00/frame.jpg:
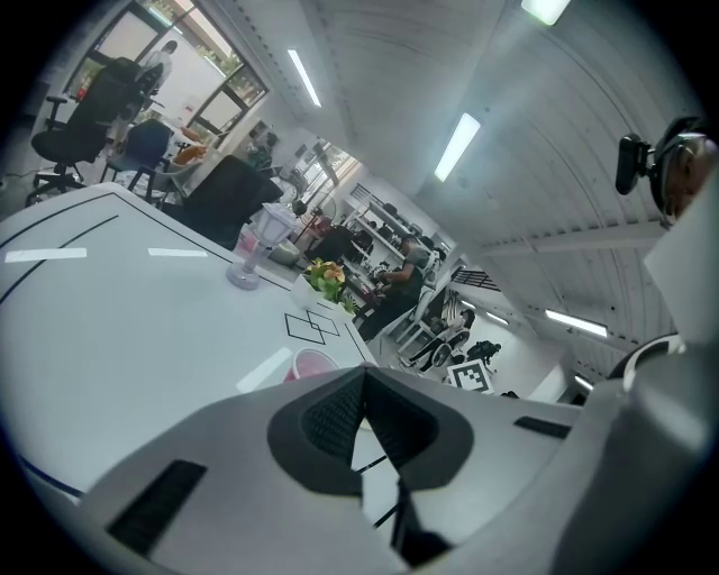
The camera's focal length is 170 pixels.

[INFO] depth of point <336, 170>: 4.00 m
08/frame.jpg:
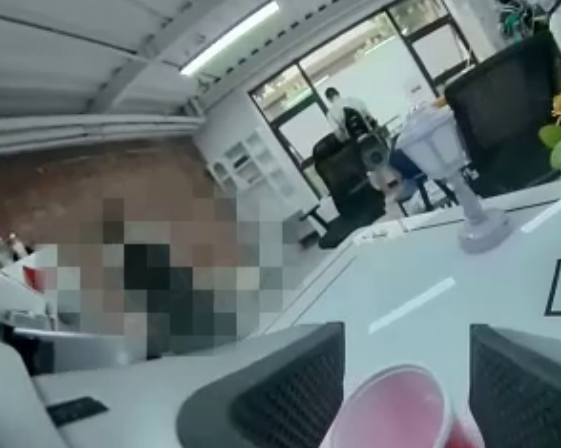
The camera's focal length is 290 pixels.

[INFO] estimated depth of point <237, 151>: 4.44 m
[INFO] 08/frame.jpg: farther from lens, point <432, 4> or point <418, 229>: Point <432, 4>
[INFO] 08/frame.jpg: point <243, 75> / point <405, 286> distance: 4.43 m
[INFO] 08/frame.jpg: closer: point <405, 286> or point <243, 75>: Point <405, 286>
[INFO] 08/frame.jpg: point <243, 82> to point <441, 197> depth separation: 2.80 m
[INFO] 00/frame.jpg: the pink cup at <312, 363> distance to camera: 0.21 m
